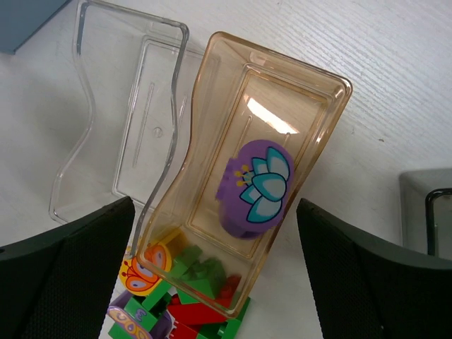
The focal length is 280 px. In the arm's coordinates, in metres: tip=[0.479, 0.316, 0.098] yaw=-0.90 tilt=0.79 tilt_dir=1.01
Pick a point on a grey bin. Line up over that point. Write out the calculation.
Grey bin: pixel (424, 205)
Where the gripper would land: (226, 196)
Error right in the image: about 0.104 m
Error up in the image: about 0.003 m
Image right, in the arm's axes = (cos(yaw), sin(yaw)) = (cos(-0.90), sin(-0.90)) = (0.622, -0.783)
Image up, in the arm's axes = (-sin(yaw), cos(yaw)) = (0.783, 0.622)
Move = error right * image right + error up * image up = 0.104 * (0.622, -0.783) + 0.003 * (0.783, 0.622) = (0.067, -0.080) m
Target = tip + move = (0.479, 0.316) + (0.067, -0.080) = (0.546, 0.236) m
Length of the move = sqrt(0.067^2 + (-0.080)^2) = 0.104 m
Lined up to begin with (within 0.02 m)? 0.104 >= 0.02, so no
